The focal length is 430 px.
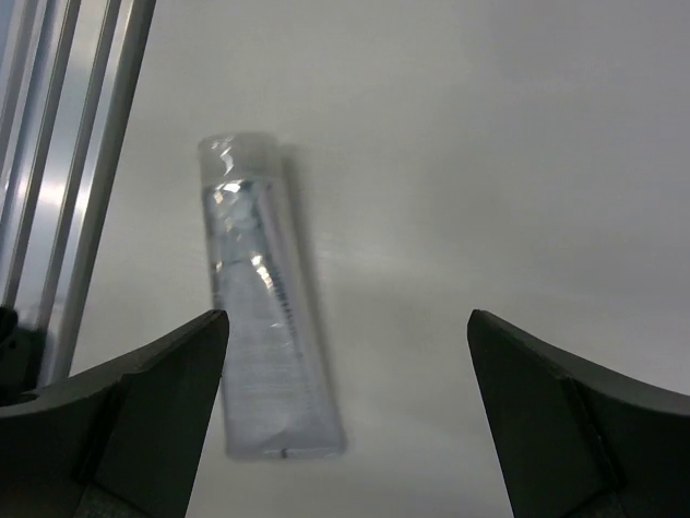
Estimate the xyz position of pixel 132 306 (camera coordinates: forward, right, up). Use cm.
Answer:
(29.2, -14.5, -3.2)

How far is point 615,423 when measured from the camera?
66 mm

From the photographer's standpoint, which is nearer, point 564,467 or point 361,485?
point 564,467

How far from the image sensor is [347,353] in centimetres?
26.9

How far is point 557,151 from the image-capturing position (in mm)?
250

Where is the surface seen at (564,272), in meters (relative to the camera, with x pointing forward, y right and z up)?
(0.249, 0.130, -0.008)

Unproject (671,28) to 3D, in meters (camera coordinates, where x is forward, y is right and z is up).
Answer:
(0.241, 0.186, 0.131)

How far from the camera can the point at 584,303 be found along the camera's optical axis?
247 mm

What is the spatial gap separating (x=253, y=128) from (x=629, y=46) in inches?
9.04

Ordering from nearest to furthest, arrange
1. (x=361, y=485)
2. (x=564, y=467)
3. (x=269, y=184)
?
(x=564, y=467), (x=269, y=184), (x=361, y=485)

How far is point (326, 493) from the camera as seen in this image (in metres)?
0.271

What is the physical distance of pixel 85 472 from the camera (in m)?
0.072

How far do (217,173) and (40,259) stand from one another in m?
0.162

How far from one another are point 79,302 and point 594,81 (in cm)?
36.2

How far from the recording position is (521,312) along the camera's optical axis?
253 mm

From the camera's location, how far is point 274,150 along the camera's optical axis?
0.824 feet

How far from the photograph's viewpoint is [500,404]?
0.117 metres

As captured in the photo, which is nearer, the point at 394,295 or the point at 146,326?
the point at 394,295

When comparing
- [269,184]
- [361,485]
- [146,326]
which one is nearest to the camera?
[269,184]

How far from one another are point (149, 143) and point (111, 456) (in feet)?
0.838

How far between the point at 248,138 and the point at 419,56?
11.7cm

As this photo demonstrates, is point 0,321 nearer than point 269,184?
No

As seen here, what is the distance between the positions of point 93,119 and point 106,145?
0.067 ft
